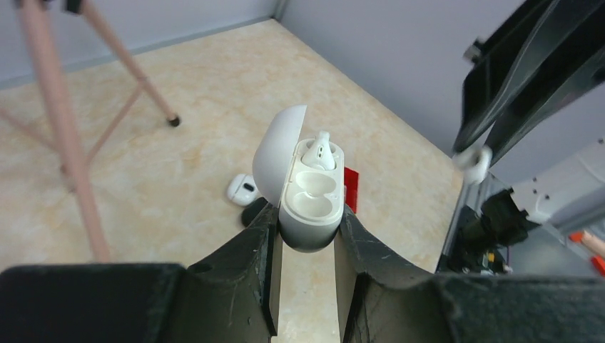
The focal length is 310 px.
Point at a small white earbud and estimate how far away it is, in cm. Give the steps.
Position in the image: (318, 158)
Opposite edges: (303, 155), (330, 149)
Size in pixels = √((330 − 303)² + (155 − 149)²) = 28 px
Physical size ≈ 1.2 cm
Distance from the camera = focal length × physical size ÷ size in pixels = 310 × 1.2 ÷ 28 = 13.3 cm
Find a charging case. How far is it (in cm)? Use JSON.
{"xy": [303, 189], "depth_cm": 11.9}
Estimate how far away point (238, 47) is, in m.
0.751
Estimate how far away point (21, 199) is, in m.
0.373
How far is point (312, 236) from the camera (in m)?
0.110
